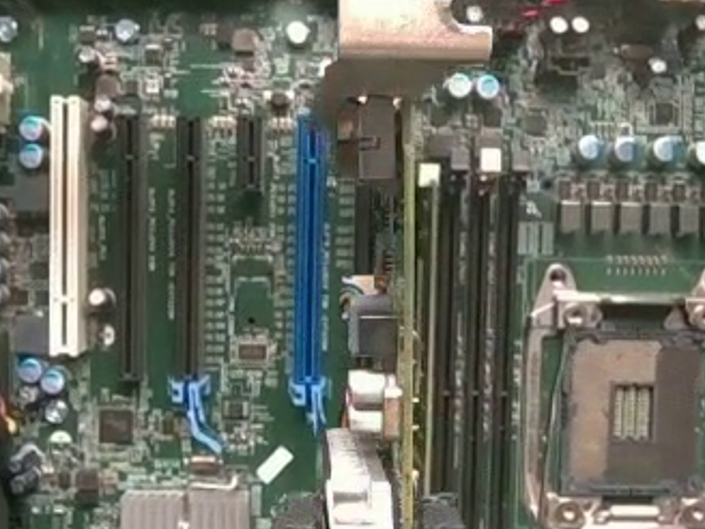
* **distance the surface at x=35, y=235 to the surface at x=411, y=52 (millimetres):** 205
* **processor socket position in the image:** x=635, y=407
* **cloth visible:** no
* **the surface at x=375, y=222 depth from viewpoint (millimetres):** 293
